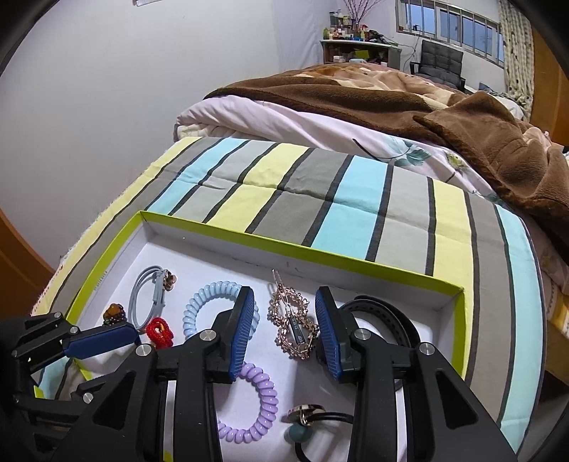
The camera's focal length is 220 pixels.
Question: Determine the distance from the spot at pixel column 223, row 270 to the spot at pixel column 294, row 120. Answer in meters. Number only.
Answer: 0.385

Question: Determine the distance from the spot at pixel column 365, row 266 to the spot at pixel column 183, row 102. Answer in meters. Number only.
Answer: 1.368

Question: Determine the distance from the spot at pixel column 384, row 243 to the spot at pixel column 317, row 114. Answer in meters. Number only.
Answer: 0.373

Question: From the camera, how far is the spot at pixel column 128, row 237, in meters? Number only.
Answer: 0.176

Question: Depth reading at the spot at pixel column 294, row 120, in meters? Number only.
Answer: 0.420

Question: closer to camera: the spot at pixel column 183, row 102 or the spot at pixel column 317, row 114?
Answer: spot at pixel column 317, row 114

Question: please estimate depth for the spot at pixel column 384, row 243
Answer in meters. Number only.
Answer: 0.165

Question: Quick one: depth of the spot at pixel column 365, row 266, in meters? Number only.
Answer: 0.122

